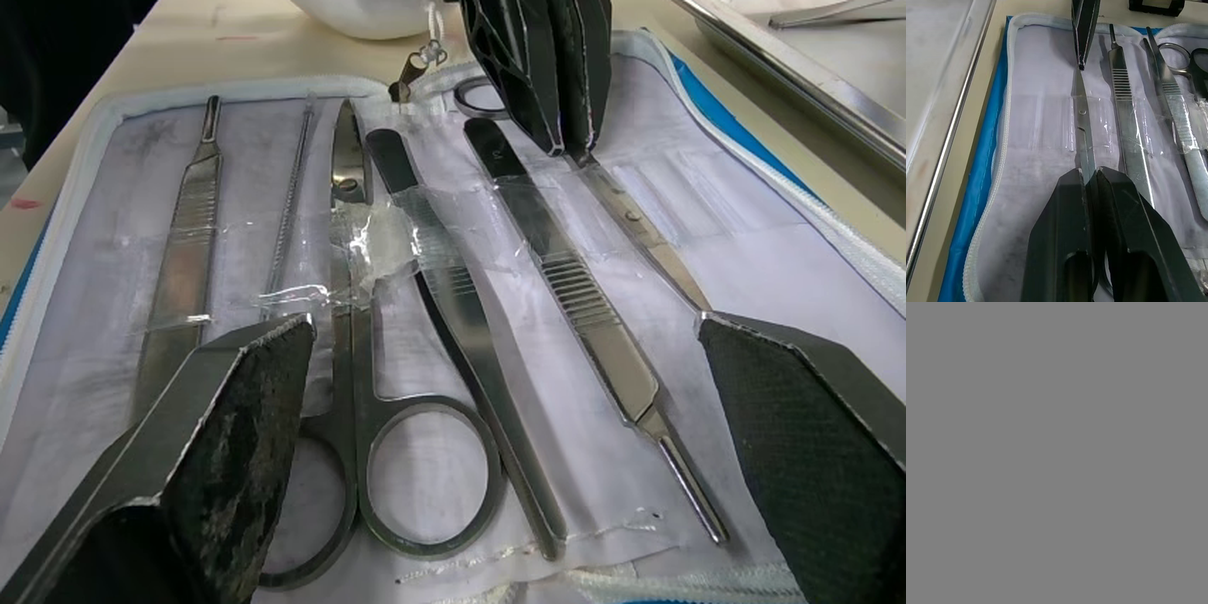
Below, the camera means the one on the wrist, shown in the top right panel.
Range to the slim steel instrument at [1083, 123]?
Somewhere near 0.119 m.

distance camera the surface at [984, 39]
The depth is 0.160 m.

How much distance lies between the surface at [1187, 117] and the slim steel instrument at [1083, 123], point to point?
They're about 0.053 m apart.

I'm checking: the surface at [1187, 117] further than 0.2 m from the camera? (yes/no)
No.

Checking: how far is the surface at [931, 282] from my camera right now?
Its depth is about 0.086 m.

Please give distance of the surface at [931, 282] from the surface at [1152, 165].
That's roughly 0.097 m.

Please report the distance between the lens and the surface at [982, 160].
Roughly 0.106 m.

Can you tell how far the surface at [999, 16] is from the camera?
I'd estimate 0.174 m.

